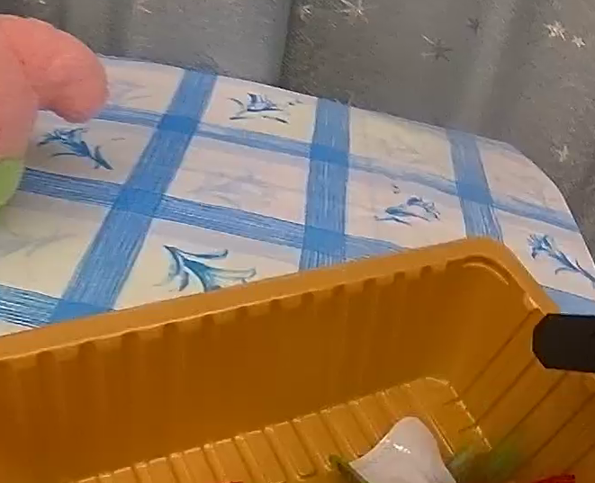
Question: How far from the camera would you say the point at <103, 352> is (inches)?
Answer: Depth: 9.0 in.

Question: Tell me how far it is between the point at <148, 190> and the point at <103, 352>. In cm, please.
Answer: Around 20.9 cm, point to point.

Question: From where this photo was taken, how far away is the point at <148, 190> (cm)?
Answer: It's about 42.2 cm away.

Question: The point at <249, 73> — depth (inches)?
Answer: Maybe 23.0 in.

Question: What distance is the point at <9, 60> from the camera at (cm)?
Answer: 31.8 cm or so.

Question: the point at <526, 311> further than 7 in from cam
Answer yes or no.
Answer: yes

